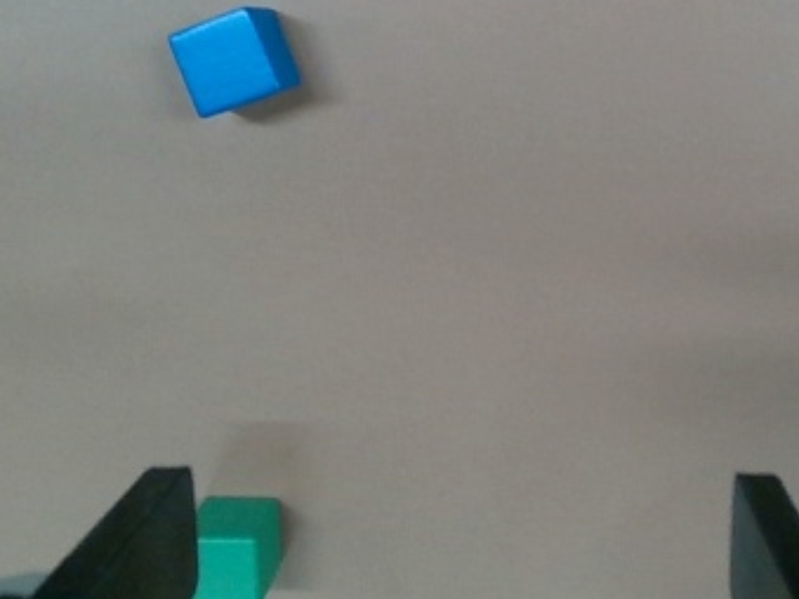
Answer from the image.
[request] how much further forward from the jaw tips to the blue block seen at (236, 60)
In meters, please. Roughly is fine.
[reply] Still 0.35 m.
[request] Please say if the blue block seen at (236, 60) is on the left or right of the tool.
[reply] It's left for the blue block seen at (236, 60).
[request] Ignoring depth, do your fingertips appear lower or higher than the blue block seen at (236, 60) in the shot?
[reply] In the shot, the fingertips appear lower than the blue block seen at (236, 60).
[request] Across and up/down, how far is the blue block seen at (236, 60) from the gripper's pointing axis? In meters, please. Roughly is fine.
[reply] Move the gripper 0.15 m to the left and 0.08 m up.
